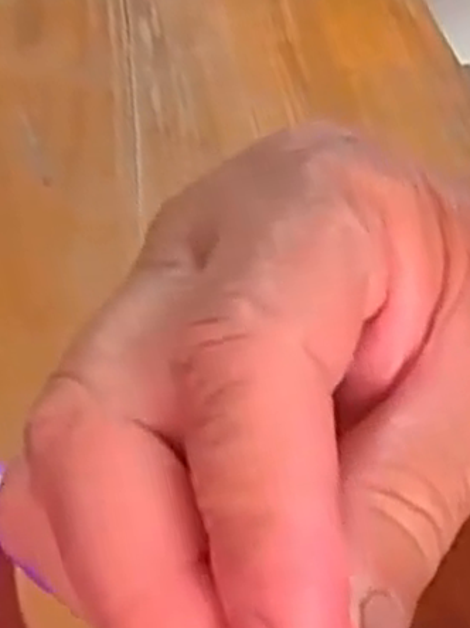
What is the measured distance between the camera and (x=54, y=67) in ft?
1.48

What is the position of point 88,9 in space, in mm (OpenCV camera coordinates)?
(-63, -134, 485)

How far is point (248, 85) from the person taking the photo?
0.43 metres

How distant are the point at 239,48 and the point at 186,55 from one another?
2.3 centimetres

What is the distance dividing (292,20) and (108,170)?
0.13 m

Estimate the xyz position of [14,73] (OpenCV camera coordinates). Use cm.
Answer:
(-9.0, -9.8, 45.3)

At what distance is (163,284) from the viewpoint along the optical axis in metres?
0.15

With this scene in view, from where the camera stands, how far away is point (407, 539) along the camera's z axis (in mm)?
134

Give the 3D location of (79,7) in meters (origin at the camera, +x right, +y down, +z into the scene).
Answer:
(-0.067, -0.134, 0.486)

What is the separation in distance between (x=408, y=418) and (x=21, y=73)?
0.34 metres

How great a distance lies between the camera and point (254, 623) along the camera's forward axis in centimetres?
11.5

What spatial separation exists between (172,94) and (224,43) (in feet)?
0.17

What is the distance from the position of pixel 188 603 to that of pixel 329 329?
0.127ft

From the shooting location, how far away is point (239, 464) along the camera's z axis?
12.0 cm

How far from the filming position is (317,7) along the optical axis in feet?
1.62

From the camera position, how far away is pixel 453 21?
582 millimetres

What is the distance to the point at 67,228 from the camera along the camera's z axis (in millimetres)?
374
